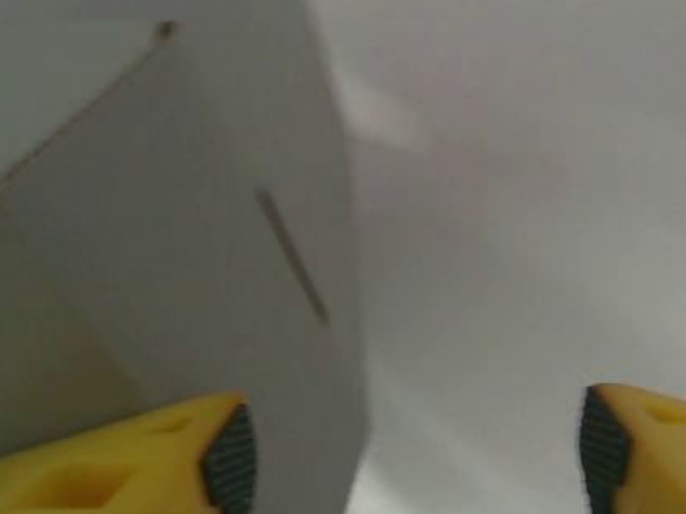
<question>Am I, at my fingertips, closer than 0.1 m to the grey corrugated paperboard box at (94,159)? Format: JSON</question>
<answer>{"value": true}</answer>
